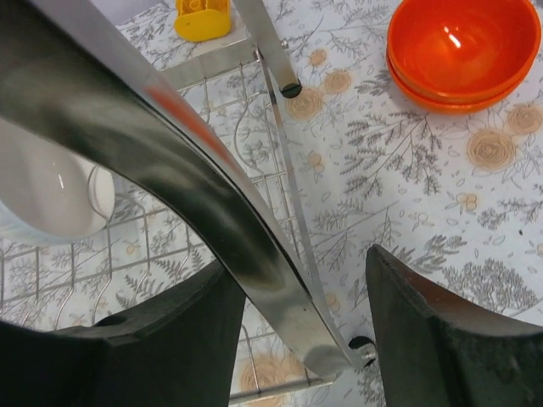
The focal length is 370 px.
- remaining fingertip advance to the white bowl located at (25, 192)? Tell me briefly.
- Around 11.9 cm forward.
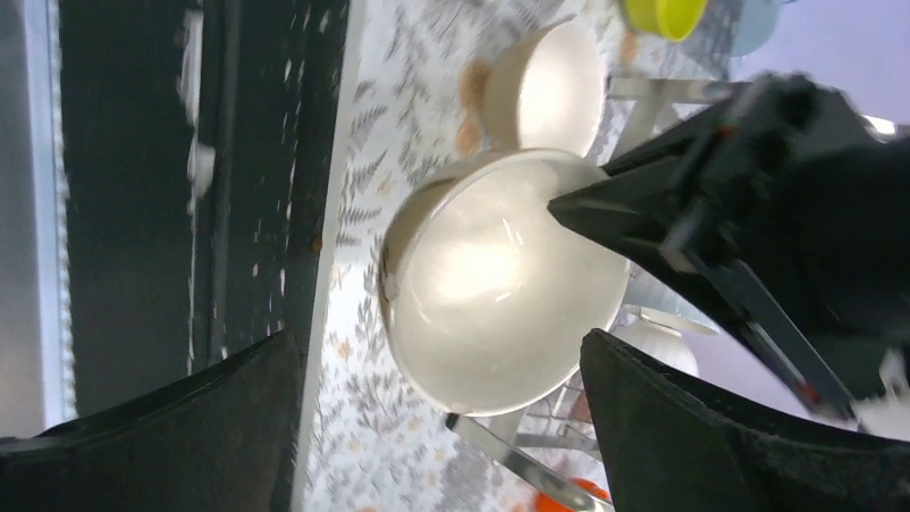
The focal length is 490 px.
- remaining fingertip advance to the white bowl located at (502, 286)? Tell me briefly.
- Around 7.0 cm forward.
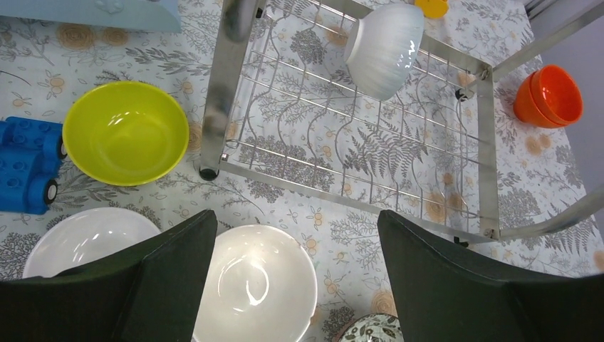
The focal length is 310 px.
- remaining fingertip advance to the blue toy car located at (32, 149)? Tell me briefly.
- Around 12.9 cm forward.
